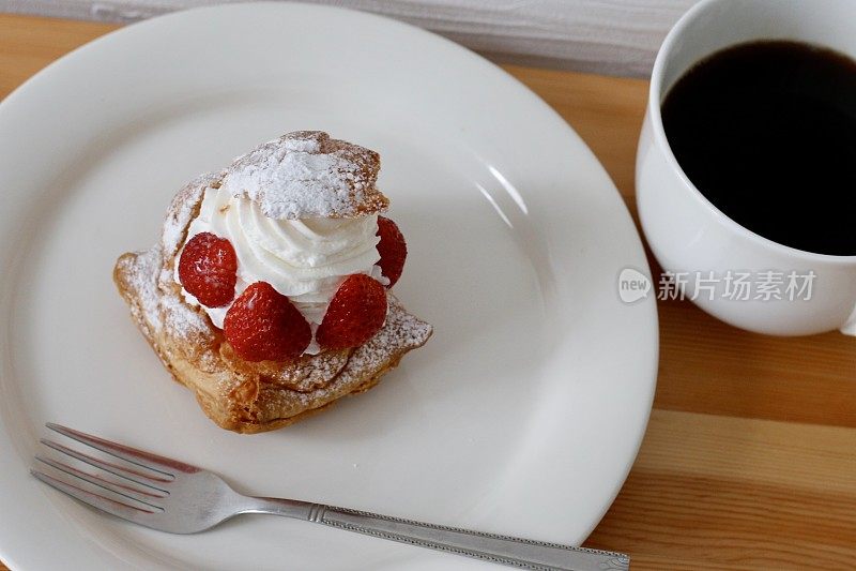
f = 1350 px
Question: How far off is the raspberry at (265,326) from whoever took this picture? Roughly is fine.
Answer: 0.37 m

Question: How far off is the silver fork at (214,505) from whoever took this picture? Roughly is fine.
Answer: 0.37 m

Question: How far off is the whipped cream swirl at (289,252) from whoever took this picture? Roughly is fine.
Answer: 0.38 m

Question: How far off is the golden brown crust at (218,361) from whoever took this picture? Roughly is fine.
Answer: 0.39 m

